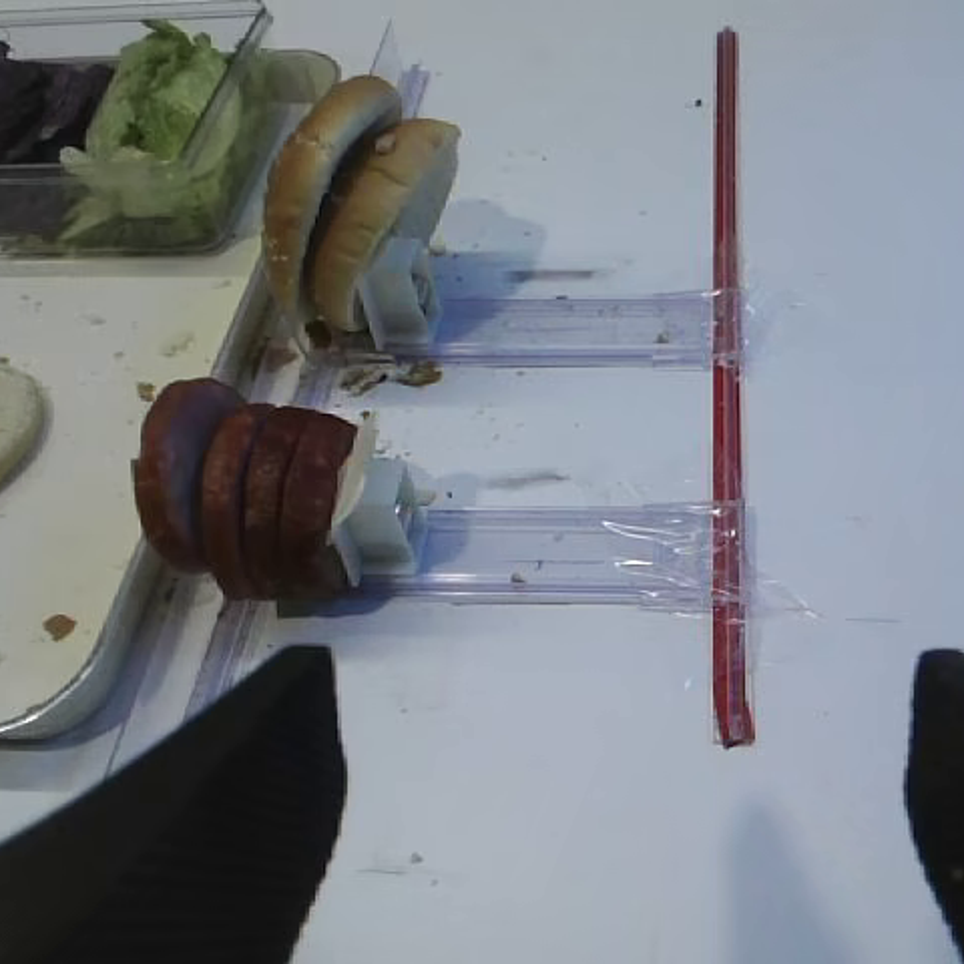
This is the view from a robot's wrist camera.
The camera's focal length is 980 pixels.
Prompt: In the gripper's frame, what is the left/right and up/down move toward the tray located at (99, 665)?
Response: 16.0cm to the left, 9.8cm down

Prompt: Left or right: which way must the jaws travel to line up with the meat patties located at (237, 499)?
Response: Left

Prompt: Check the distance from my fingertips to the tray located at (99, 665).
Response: 24.7cm

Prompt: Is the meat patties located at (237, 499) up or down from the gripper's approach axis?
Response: Down

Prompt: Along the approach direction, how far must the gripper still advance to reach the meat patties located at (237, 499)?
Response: 17.1cm

